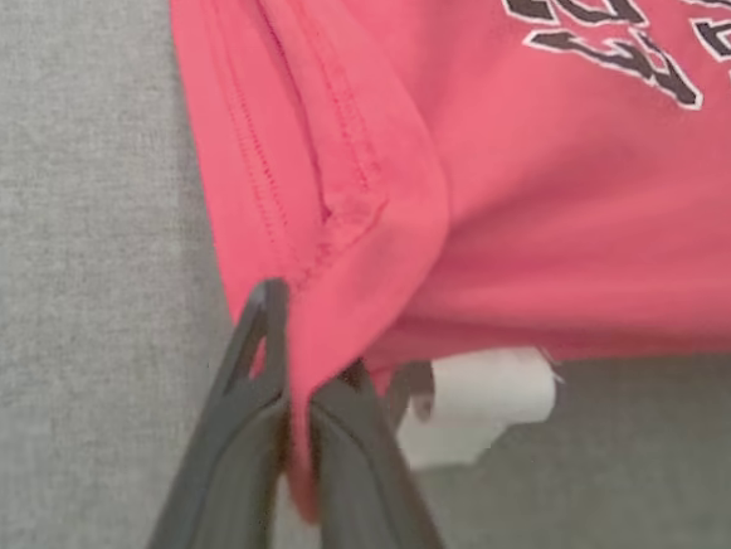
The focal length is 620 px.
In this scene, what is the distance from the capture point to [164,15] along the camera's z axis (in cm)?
21.4

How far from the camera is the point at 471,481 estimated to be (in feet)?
0.578

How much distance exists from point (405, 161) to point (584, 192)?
81mm

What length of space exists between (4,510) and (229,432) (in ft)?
0.336

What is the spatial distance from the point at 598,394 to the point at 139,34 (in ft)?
0.635

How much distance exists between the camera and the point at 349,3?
0.215 metres

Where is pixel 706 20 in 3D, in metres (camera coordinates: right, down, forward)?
(0.153, -0.114, 0.286)

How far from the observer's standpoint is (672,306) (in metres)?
0.163

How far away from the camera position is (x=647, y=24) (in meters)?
0.272

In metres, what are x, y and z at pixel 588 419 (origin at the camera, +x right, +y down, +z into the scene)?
(0.066, 0.043, 0.194)

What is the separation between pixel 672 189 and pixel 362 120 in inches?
4.56

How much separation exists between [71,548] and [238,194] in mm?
96

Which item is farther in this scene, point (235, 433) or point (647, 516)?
point (647, 516)

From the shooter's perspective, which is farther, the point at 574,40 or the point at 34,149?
the point at 574,40

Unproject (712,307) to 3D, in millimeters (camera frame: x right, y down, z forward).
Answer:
(88, 8, 167)

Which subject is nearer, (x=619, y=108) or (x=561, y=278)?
(x=561, y=278)

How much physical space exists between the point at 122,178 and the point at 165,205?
0.053ft

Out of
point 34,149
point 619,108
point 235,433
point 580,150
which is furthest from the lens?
point 619,108

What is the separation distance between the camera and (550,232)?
0.580 feet

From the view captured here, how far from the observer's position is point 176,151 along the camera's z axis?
188mm

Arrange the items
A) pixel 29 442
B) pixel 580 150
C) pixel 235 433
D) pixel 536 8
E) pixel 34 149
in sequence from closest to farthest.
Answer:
pixel 235 433 < pixel 29 442 < pixel 34 149 < pixel 580 150 < pixel 536 8

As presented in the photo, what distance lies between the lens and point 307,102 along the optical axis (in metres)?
0.171

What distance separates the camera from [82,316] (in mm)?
159
